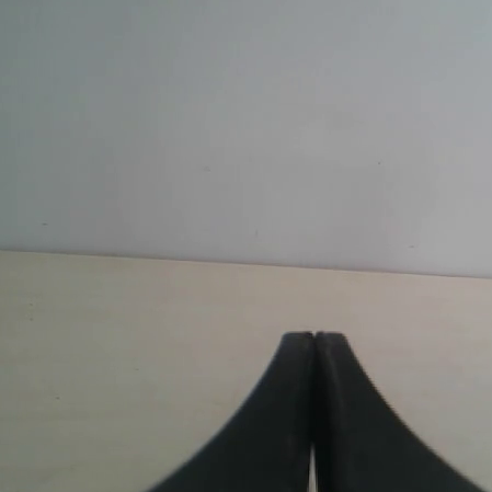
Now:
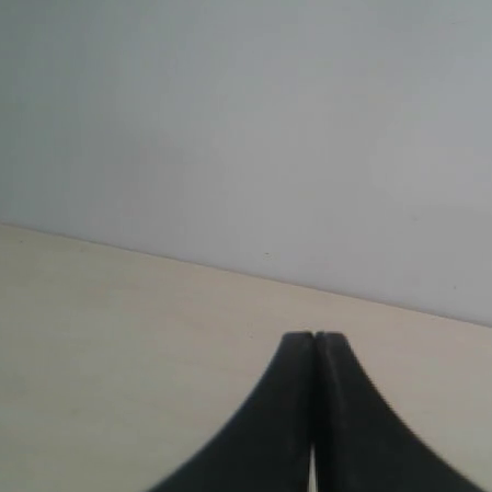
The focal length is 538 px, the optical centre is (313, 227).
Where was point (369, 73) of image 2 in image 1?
[134, 15]
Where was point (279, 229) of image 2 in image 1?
[58, 196]
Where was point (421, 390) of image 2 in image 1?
[228, 339]
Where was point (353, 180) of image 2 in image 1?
[135, 134]
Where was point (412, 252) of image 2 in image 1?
[210, 204]
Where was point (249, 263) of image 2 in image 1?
[27, 238]
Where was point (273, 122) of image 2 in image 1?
[27, 73]
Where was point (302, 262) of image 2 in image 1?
[92, 229]
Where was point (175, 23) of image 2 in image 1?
out of view
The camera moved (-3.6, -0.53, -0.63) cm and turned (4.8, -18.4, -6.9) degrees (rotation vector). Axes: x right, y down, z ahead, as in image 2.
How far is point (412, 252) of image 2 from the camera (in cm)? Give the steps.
In image 1: (210, 204)
Lens distortion: small
With the camera's turn undone = (210, 204) rotated by (-4.8, 18.4, 6.9) degrees = (385, 248)
Parallax in x = 385 − 412 = -27 px
Pixels from centre = 385 − 313 = 72 px
Depth = (focal length × move right − pixels from centre × move ahead) / parallax = (538 × (-3.6) − 72 × (-0.63)) / (-27) = (-1936.8 − (-45.36)) / (-27) = -1891.44 / (-27) = 70.1 cm
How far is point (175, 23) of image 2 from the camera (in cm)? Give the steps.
In image 1: out of view, so can't triangulate
Depth ≈ 61.7 cm
